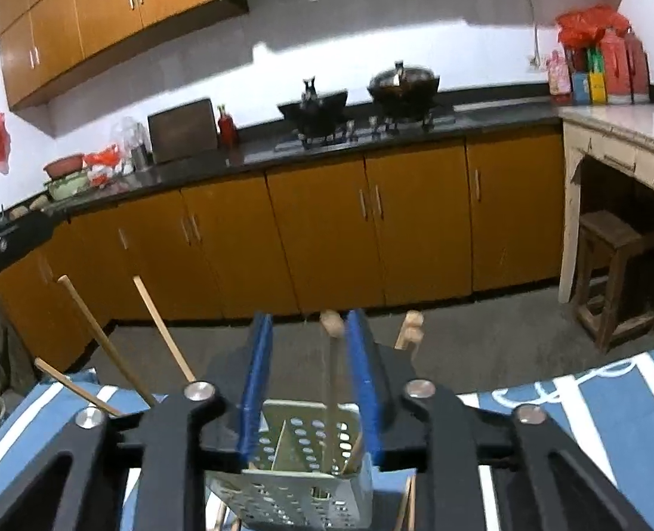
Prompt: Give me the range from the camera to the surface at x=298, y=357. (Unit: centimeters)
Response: 145.5 cm

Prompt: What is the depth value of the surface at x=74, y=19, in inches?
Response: 48.9 in

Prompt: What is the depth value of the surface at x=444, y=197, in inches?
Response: 51.3 in

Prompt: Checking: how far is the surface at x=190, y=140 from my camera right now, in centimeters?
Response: 181.0 cm

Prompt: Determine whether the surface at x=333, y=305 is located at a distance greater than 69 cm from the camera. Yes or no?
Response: Yes

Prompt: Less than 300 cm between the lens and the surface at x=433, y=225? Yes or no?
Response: Yes

